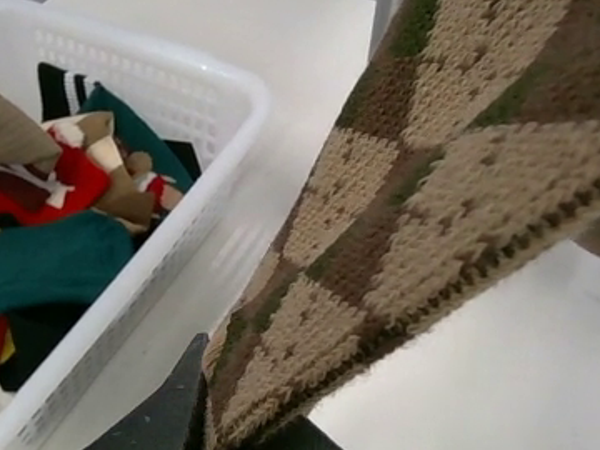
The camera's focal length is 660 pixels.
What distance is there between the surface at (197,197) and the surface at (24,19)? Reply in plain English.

Around 23.6 cm, point to point.

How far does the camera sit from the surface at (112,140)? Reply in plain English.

45.3 cm, roughly.

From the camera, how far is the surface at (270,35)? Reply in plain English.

Somewhere near 63.1 cm.

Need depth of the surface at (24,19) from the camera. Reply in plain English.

It's roughly 47.5 cm from the lens.

